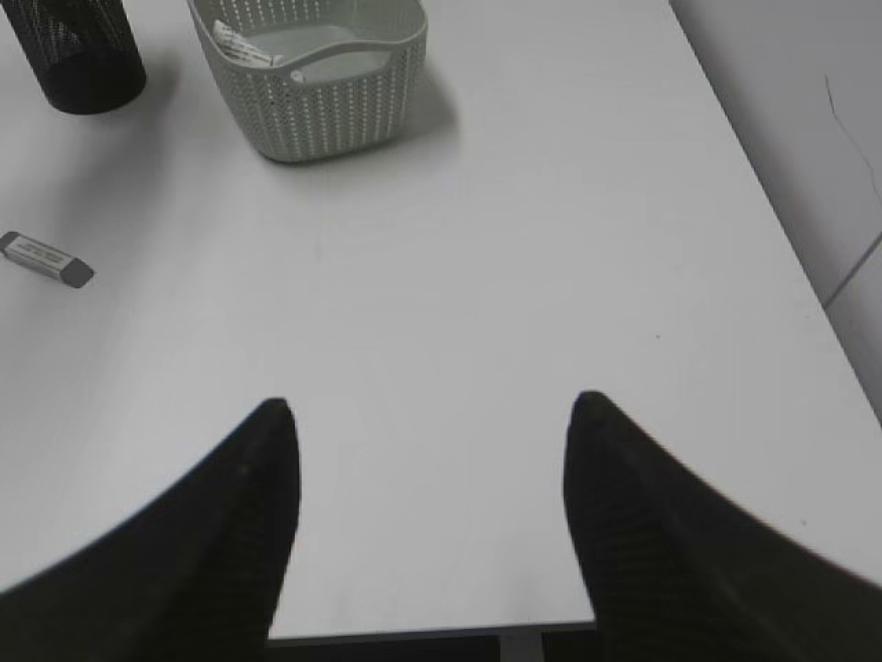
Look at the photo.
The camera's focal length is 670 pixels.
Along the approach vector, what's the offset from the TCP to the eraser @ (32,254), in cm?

30.6 centimeters ahead.

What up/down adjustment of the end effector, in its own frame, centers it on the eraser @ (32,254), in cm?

Shift 7.3 centimeters down.

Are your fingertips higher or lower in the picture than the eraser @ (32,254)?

In the picture, the fingertips appear lower than the eraser @ (32,254).

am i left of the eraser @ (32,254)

no

